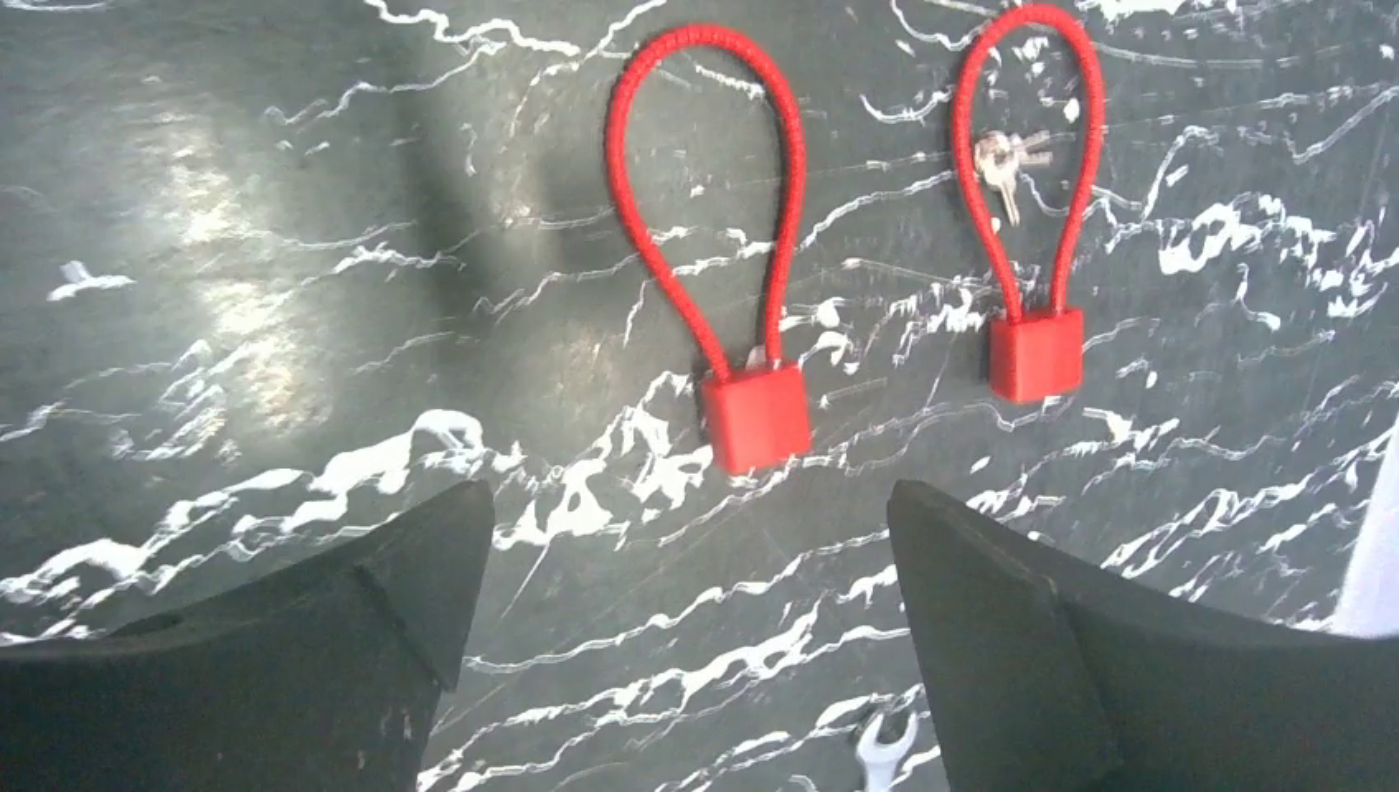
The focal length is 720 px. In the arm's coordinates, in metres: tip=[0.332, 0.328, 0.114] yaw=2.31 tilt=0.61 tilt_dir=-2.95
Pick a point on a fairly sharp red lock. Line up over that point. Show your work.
Fairly sharp red lock: pixel (754, 400)
Where the gripper would land: (592, 367)
Error right in the image ≈ 0.048 m
Error up in the image ≈ -0.011 m
Image right, in the arm's axes = (cos(yaw), sin(yaw)) = (cos(2.31), sin(2.31)) = (-0.674, 0.739)
Image up, in the arm's axes = (-sin(yaw), cos(yaw)) = (-0.739, -0.674)
Move = error right * image right + error up * image up = 0.048 * (-0.674, 0.739) + (-0.011) * (-0.739, -0.674) = (-0.024, 0.043) m
Target = tip + move = (0.332, 0.328) + (-0.024, 0.043) = (0.308, 0.371) m
Distance to move = sqrt((-0.024)^2 + 0.043^2) = 0.049 m
Lined up already (within 0.02 m)? 0.049 >= 0.02, so no
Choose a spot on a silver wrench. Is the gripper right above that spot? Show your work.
Silver wrench: pixel (881, 754)
Where the gripper would land: (592, 367)
Error right in the image ≈ 0.136 m
Error up in the image ≈ -0.221 m
Image right, in the arm's axes = (cos(yaw), sin(yaw)) = (cos(2.31), sin(2.31)) = (-0.674, 0.739)
Image up, in the arm's axes = (-sin(yaw), cos(yaw)) = (-0.739, -0.674)
Move = error right * image right + error up * image up = 0.136 * (-0.674, 0.739) + (-0.221) * (-0.739, -0.674) = (0.072, 0.249) m
Target = tip + move = (0.332, 0.328) + (0.072, 0.249) = (0.404, 0.577) m
Distance to move = sqrt(0.072^2 + 0.249^2) = 0.259 m
Lined up (within 0.02 m)? 0.259 >= 0.02, so no
